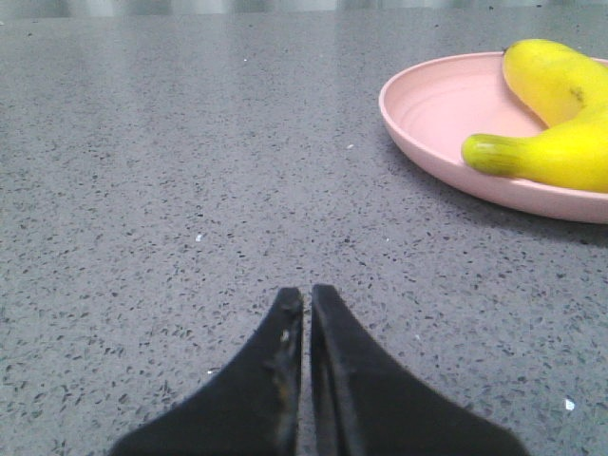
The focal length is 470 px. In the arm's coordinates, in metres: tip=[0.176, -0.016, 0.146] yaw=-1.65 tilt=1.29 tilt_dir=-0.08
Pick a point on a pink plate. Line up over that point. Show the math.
Pink plate: pixel (444, 100)
Spot straight below the gripper: (297, 430)
Error right in the picture ≈ 0.099 m
Error up in the picture ≈ 0.239 m
Picture right, in the arm's axes = (cos(yaw), sin(yaw)) = (cos(-1.65), sin(-1.65)) = (-0.079, -0.997)
Picture up, in the arm's axes = (-sin(yaw), cos(yaw)) = (0.997, -0.079)
Move = error right × picture right + error up × picture up = 0.099 × (-0.079, -0.997) + 0.239 × (0.997, -0.079) = (0.230, -0.118) m
Target = tip + move = (0.176, -0.016) + (0.230, -0.118) = (0.406, -0.134) m
Length of the move = √(0.230² + (-0.118)²) = 0.259 m
Already lined up (within 0.02 m)? 0.259 ≥ 0.02, so no
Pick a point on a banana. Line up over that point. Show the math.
Banana: pixel (560, 83)
Spot straight below the gripper: (297, 430)
Error right in the picture ≈ 0.147 m
Error up in the picture ≈ 0.187 m
Picture right, in the arm's axes = (cos(yaw), sin(yaw)) = (cos(-1.65), sin(-1.65)) = (-0.079, -0.997)
Picture up, in the arm's axes = (-sin(yaw), cos(yaw)) = (0.997, -0.079)
Move = error right × picture right + error up × picture up = 0.147 × (-0.079, -0.997) + 0.187 × (0.997, -0.079) = (0.175, -0.161) m
Target = tip + move = (0.176, -0.016) + (0.175, -0.161) = (0.351, -0.177) m
Length of the move = √(0.175² + (-0.161)²) = 0.238 m
Already lined up (within 0.02 m)? 0.238 ≥ 0.02, so no
